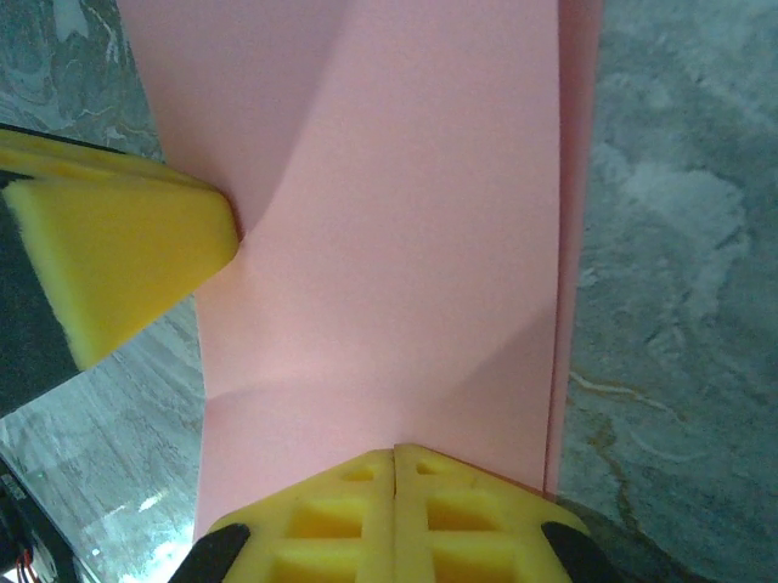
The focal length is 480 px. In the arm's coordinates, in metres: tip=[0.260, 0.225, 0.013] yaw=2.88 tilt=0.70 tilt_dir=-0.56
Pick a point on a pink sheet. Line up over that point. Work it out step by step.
Pink sheet: pixel (377, 136)
Going straight down, the gripper lands at: (402, 466)
Error right in the picture ≈ -0.002 m
Error up in the picture ≈ 0.063 m
Picture right, in the arm's axes = (cos(yaw), sin(yaw)) = (cos(2.88), sin(2.88)) = (-0.966, 0.259)
Picture up, in the arm's axes = (-sin(yaw), cos(yaw)) = (-0.259, -0.966)
Move = error right × picture right + error up × picture up = -0.002 × (-0.966, 0.259) + 0.063 × (-0.259, -0.966) = (-0.014, -0.061) m
Goal = tip + move = (0.260, 0.225) + (-0.014, -0.061) = (0.246, 0.164) m
Distance to move = √((-0.014)² + (-0.061)²) = 0.063 m
Lined up before the move (within 0.02 m)? 0.063 ≥ 0.02, so no
